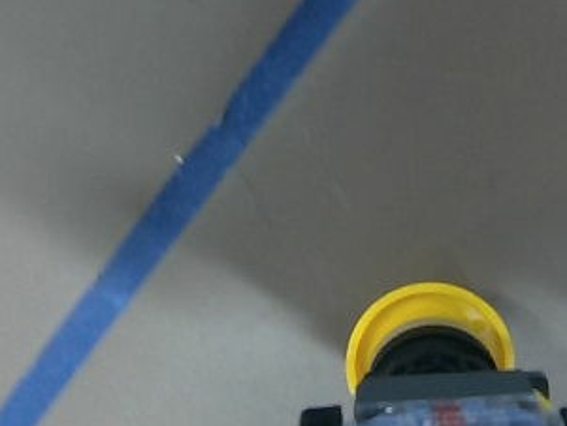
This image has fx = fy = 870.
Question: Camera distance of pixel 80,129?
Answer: ~21.3 centimeters

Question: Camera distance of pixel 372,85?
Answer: ~20.5 centimeters

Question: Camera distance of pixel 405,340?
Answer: ~18.5 centimeters

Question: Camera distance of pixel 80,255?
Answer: ~22.0 centimeters

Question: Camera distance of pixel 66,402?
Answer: ~22.9 centimeters

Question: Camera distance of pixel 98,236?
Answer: ~21.9 centimeters

